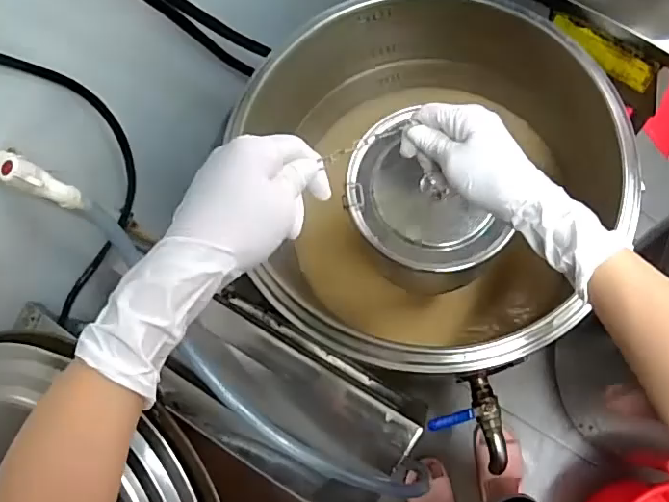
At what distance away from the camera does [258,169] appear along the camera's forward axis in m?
0.334

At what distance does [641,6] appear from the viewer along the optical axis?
24.76 inches

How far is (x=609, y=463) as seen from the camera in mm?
1200

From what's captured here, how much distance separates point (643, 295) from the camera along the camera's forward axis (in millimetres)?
325

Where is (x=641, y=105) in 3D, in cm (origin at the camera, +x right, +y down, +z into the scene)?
(42.8, -22.4, 74.7)

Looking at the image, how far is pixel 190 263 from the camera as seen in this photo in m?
0.302

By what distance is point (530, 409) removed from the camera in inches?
49.56

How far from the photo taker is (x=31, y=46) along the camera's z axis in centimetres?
53.4

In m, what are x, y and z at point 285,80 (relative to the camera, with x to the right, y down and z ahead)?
(-0.057, -0.203, 0.680)

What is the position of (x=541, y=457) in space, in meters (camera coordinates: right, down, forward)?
(0.480, 0.462, 1.242)

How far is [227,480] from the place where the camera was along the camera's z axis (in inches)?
22.92

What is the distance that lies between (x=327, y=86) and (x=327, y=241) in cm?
26.4

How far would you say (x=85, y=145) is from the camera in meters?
0.656
